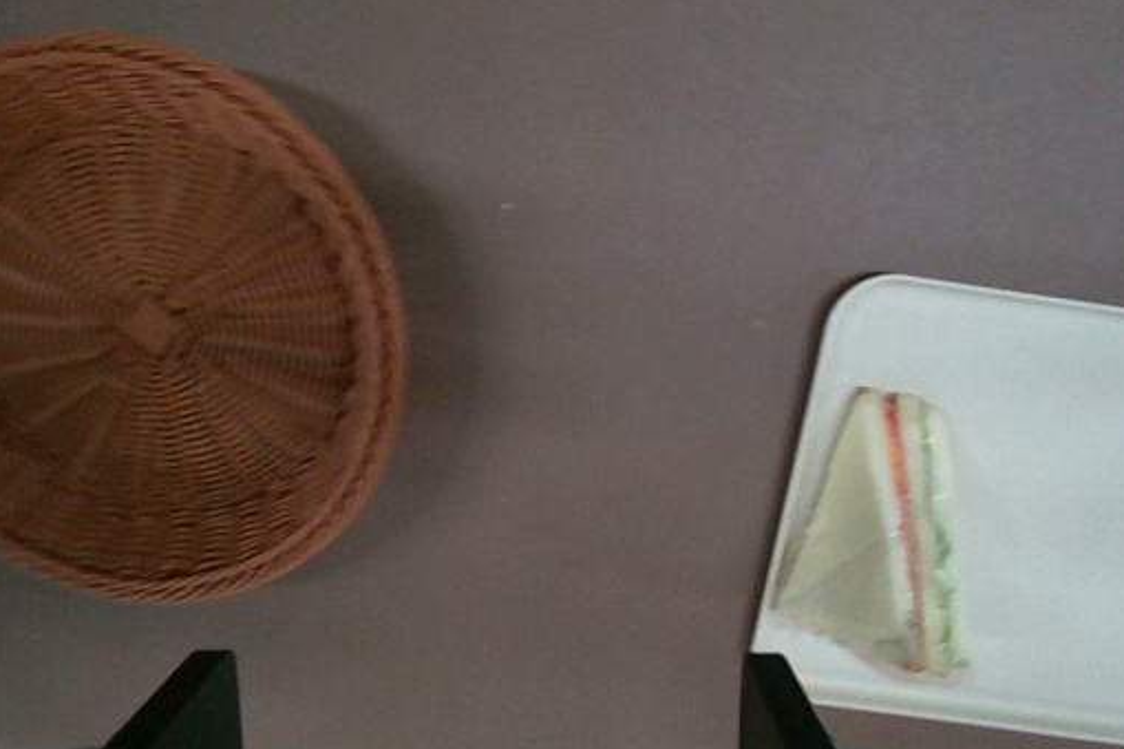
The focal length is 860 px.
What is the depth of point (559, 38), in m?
0.432
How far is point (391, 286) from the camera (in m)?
0.414
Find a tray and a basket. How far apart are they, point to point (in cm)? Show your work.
Tray: pixel (1107, 423), depth ≈ 47.6 cm
Basket: pixel (129, 328), depth ≈ 46.6 cm
Offset in the image plane ≈ 54.4 cm
Depth offset = 47.6 − 46.6 = 1.0 cm
Total distance = √(offset in the image plane² + depth offset²) = √(54.4² + 1.0²) = 54.4 cm
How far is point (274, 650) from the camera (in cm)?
53.7
